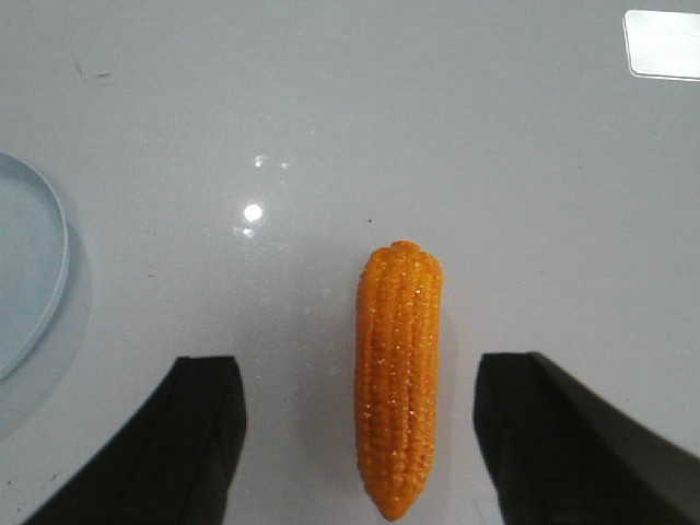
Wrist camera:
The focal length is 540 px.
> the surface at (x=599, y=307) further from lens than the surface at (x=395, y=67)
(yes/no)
no
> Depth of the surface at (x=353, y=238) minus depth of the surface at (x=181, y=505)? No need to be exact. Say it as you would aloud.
twenty-seven centimetres
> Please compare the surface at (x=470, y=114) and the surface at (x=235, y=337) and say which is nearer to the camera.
the surface at (x=235, y=337)
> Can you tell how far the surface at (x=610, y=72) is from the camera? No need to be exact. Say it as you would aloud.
forty centimetres
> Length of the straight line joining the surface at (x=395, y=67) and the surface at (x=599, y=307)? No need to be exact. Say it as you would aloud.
twenty-two centimetres
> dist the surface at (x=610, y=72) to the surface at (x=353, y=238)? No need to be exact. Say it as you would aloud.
twenty-three centimetres
